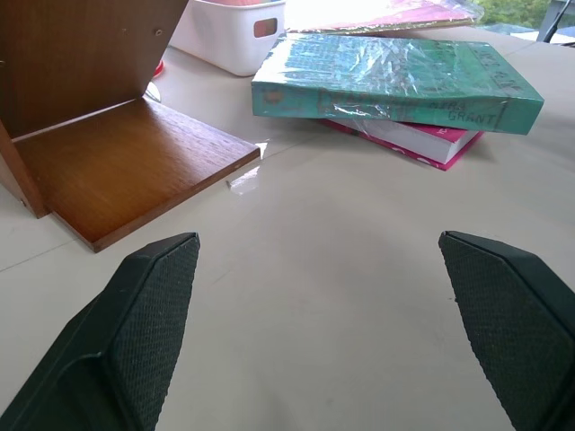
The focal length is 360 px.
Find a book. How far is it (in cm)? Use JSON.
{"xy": [395, 81], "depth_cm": 30.5}
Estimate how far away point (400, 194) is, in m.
0.247
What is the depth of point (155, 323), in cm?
7.2
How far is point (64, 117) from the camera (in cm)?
30.5
